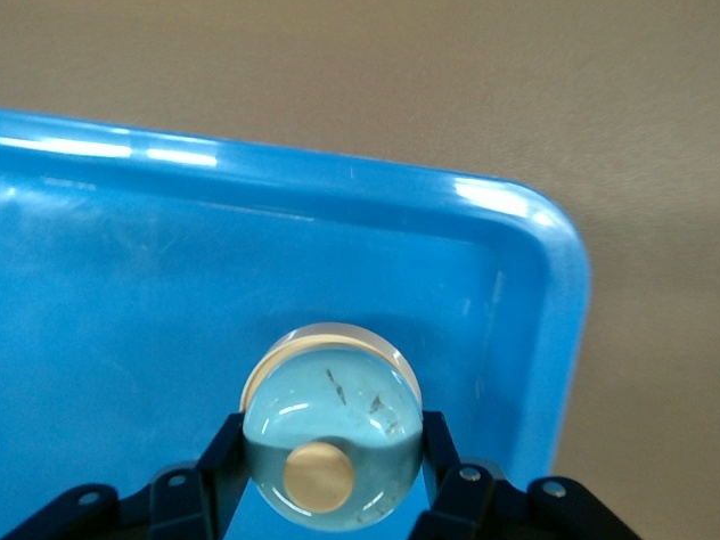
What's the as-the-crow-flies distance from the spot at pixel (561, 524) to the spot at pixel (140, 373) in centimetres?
17.6 cm

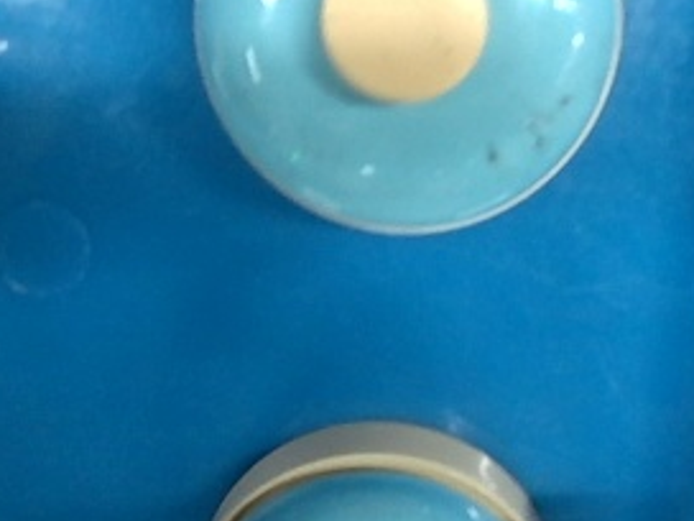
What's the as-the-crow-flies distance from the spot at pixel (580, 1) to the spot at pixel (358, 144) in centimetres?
3.4 cm

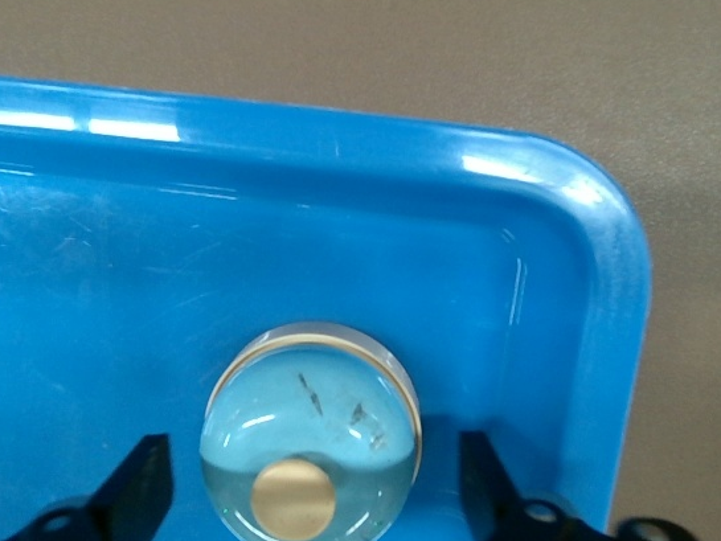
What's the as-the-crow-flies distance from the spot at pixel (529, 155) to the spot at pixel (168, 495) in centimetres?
13.6 cm

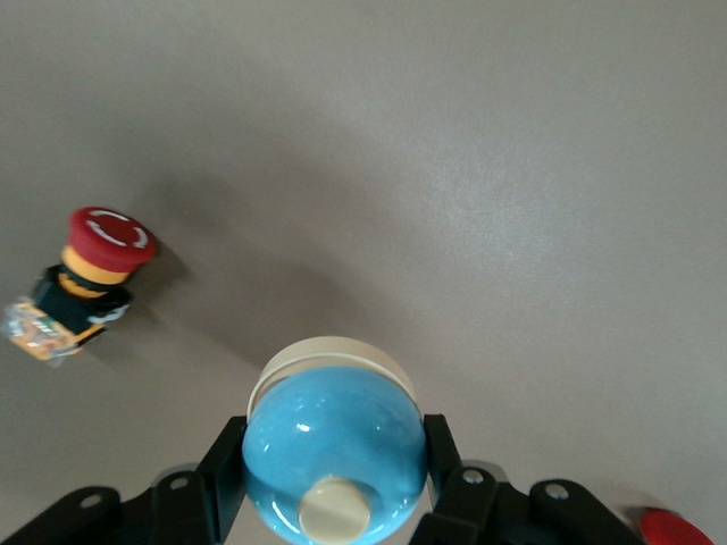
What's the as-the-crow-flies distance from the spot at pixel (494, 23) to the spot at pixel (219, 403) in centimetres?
24.5 cm

